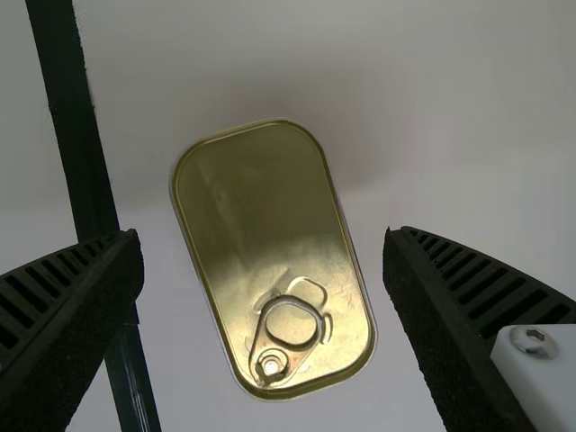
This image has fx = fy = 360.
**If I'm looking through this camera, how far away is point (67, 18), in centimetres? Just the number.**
15.8

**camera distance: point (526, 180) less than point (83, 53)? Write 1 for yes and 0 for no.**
0

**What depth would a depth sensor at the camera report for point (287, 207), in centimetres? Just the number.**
12.6

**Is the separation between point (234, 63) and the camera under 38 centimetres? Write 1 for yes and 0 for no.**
1

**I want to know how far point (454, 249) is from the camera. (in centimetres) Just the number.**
9.5

